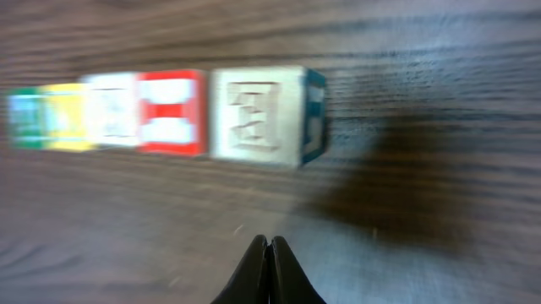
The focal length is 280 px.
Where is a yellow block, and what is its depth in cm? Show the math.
Pixel: (62, 95)
Edges: (63, 83), (70, 150)
Size in the image = sqrt((70 - 63)**2 + (150 - 83)**2) = 67 px
Physical size ~ 3.0 cm
Distance from the camera = focal length * physical size / size in the image = 280 * 3.0 / 67 = 12.5 cm
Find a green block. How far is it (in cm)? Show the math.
Pixel: (25, 102)
Edges: (25, 88), (28, 147)
Size in the image = sqrt((28 - 25)**2 + (147 - 88)**2) = 59 px
Physical size ~ 3.0 cm
Distance from the camera = focal length * physical size / size in the image = 280 * 3.0 / 59 = 14.2 cm
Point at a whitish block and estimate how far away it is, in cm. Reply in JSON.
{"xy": [267, 122], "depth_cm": 8.3}
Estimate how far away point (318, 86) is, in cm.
9.4
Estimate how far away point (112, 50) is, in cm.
14.7
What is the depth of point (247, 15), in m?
0.114
